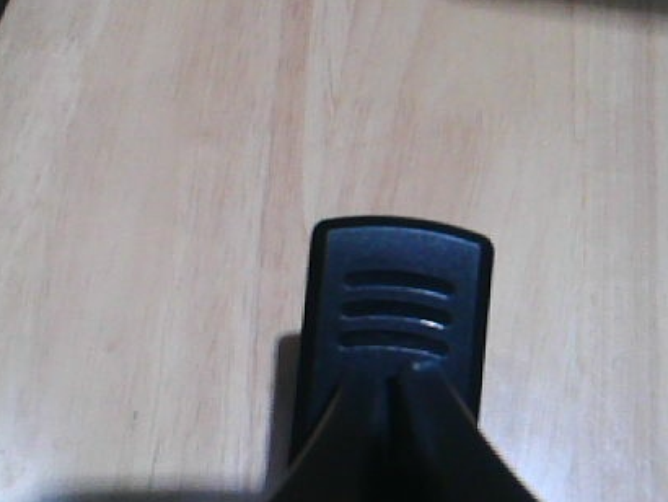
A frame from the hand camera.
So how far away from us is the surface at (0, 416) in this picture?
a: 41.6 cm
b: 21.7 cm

b

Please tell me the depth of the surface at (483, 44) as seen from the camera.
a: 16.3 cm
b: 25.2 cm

b

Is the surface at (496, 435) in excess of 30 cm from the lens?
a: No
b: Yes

a

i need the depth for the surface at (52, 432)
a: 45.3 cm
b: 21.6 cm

b

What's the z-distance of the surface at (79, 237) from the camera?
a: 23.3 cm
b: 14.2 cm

a

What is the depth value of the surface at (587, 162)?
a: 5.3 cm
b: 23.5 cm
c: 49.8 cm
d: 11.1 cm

b

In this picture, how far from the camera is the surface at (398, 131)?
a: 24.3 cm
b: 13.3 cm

a

